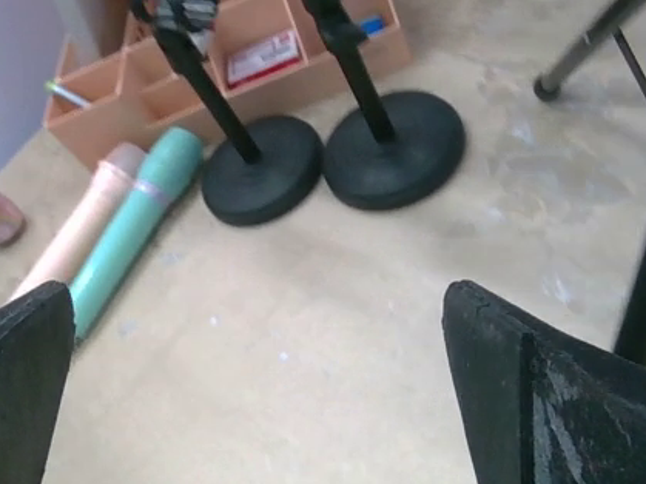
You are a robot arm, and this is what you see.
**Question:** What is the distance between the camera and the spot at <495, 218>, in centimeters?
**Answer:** around 46.5cm

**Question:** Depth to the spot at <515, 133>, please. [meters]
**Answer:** around 0.499m

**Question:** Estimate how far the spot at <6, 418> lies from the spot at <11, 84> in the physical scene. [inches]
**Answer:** around 29.8in

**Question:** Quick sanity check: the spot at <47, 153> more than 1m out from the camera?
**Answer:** no

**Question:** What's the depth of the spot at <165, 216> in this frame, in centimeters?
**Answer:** around 59.3cm

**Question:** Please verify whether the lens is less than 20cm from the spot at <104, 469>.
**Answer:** no

